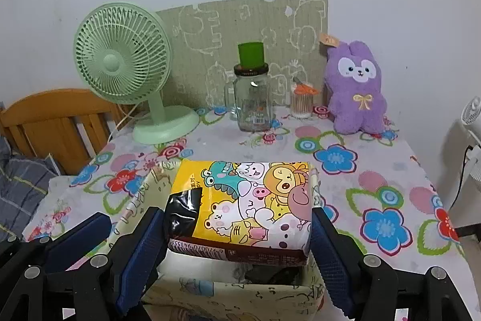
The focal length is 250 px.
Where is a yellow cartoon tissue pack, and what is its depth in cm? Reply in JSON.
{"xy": [240, 212], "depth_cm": 11.1}
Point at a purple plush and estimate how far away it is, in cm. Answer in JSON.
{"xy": [354, 76], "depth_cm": 47.3}
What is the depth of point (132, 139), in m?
0.588
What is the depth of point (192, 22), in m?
0.567
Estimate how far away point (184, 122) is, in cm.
58.7
